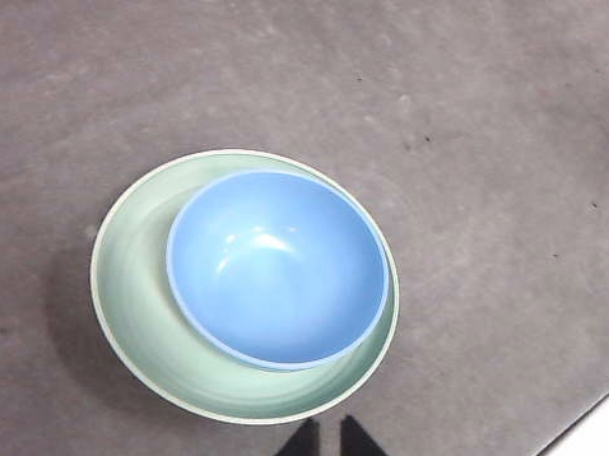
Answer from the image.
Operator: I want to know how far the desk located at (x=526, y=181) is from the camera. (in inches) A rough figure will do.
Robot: That's 20in.
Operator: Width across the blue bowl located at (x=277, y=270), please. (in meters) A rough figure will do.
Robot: Best guess: 0.14m.
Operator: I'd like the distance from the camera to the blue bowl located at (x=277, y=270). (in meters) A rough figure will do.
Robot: The camera is 0.39m from the blue bowl located at (x=277, y=270).
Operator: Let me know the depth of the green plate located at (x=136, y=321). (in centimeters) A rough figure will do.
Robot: Estimated at 33cm.
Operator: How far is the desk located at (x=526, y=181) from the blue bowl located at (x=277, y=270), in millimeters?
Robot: Best guess: 260mm.
